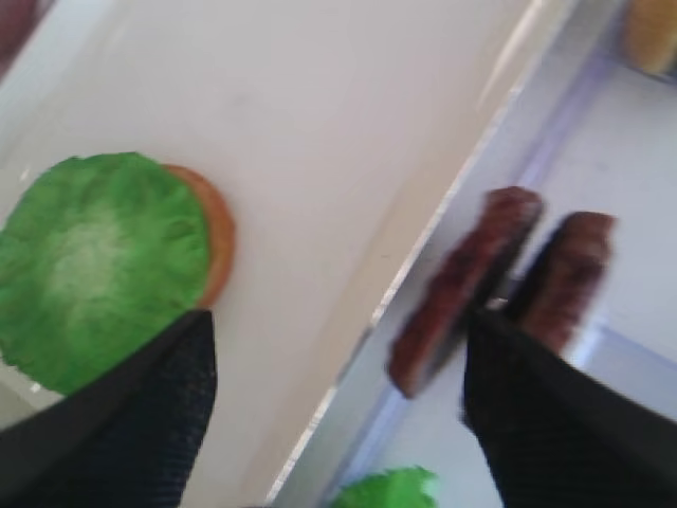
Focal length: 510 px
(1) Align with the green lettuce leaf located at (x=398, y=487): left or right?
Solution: Right
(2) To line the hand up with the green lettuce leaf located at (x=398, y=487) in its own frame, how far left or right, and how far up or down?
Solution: Right 2.2 cm / down 9.4 cm
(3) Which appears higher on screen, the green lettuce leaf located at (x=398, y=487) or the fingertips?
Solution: The fingertips
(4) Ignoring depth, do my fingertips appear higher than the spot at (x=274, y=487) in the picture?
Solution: Yes
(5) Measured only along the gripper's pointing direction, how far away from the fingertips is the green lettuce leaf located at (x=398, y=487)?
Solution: Around 4.5 cm
